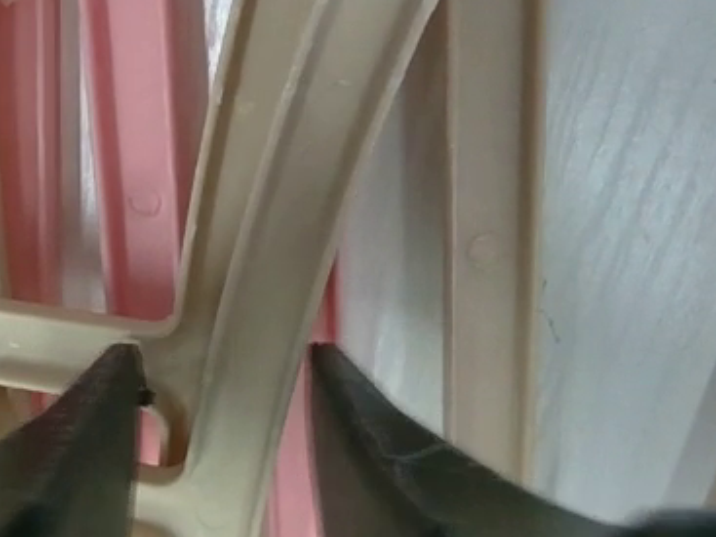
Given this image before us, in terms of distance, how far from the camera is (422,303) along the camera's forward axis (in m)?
0.160

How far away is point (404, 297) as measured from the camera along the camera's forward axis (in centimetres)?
16.0

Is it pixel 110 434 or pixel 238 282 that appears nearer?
pixel 110 434

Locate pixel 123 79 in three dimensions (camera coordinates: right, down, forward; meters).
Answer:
(-0.042, -0.034, 0.146)

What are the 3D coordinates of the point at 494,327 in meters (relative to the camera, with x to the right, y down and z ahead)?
(0.023, 0.010, 0.153)

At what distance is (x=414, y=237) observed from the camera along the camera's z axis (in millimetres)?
156

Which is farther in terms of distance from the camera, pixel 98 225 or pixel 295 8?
pixel 98 225

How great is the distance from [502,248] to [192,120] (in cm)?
5.9

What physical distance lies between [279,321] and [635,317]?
0.208 ft

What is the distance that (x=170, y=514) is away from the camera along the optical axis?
0.151 m

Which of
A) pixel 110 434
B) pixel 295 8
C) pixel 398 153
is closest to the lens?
pixel 110 434

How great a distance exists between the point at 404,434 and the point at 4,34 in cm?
9.9

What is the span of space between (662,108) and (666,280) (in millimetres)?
30

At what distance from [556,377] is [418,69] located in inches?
2.49

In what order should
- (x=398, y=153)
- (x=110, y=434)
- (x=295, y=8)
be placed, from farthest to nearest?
(x=398, y=153), (x=295, y=8), (x=110, y=434)

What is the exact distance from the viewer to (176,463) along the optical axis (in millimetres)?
151

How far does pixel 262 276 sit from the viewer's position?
14.3 cm

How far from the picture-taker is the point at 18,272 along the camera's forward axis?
0.153 meters

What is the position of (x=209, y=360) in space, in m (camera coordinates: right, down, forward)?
(-0.026, 0.016, 0.144)

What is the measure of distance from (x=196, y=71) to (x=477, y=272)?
0.061 metres

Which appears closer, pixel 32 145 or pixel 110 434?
pixel 110 434

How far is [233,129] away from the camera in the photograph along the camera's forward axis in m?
0.137

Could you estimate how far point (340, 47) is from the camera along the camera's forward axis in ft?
0.417
